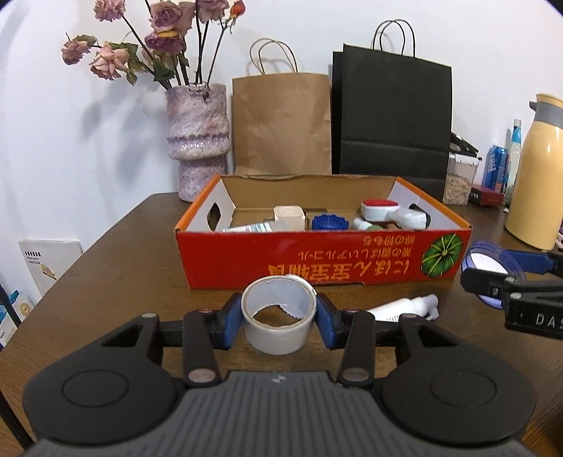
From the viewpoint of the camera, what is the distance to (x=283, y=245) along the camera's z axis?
0.795 ft

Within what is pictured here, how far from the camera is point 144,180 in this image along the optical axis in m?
0.609

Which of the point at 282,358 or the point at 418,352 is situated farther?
the point at 282,358

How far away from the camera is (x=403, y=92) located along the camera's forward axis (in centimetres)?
42.3

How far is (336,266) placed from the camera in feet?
0.845

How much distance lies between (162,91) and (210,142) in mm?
227

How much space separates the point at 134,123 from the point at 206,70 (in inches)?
8.85

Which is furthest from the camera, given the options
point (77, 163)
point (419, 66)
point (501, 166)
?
point (77, 163)

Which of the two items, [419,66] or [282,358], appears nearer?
[282,358]

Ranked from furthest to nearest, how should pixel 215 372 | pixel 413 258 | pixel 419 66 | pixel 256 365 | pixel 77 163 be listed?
1. pixel 77 163
2. pixel 419 66
3. pixel 413 258
4. pixel 256 365
5. pixel 215 372

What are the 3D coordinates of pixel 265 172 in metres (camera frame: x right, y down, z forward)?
(-0.030, -0.129, 0.537)

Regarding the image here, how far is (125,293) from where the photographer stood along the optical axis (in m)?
0.257

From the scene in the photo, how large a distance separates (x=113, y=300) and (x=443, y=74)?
0.682 m

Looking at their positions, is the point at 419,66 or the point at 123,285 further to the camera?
the point at 419,66

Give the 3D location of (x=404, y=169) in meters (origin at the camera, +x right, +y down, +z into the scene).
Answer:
(0.256, -0.135, 0.485)

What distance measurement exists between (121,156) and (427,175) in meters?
0.742

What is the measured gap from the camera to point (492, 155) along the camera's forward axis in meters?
0.544

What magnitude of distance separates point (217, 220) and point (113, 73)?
317 millimetres

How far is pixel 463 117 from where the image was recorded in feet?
1.739

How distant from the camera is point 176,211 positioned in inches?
18.96

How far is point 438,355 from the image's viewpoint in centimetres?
6.1

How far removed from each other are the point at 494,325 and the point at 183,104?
57.1 cm

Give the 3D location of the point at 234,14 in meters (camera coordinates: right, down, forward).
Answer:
(-0.065, -0.313, 0.271)
